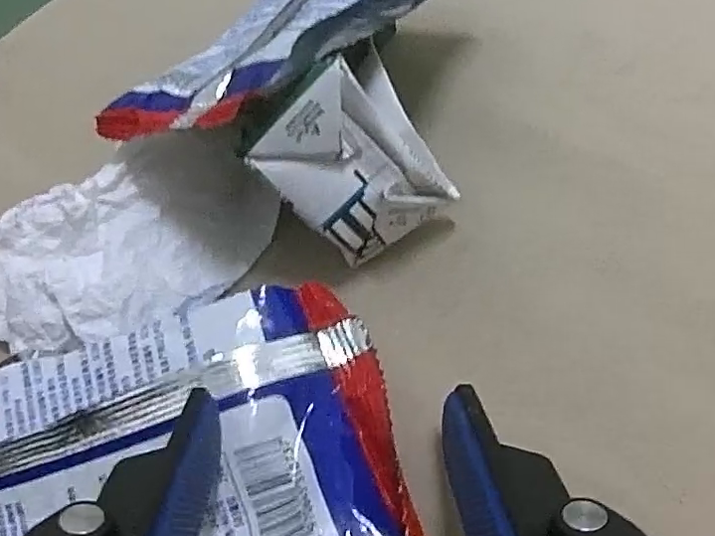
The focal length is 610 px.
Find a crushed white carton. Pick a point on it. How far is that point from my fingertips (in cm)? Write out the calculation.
Where the fingertips would meet: pixel (335, 412), depth ~ 12.9 cm
Crushed white carton: pixel (343, 152), depth ~ 15.2 cm
Ahead = object depth - fingertip depth = 15.2 - 12.9 = 2.3 cm
Right of the fingertips ~ 0.2 cm
Down from the fingertips ~ -5.9 cm
Straight-line distance = sqrt(ahead**2 + right**2 + down**2) = sqrt(2.3**2 + 0.2**2 + (-5.9)**2) = 6.3 cm
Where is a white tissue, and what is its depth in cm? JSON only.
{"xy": [167, 224], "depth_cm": 17.5}
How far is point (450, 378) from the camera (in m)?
0.140
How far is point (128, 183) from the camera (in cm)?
18.3
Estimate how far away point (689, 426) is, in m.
0.115
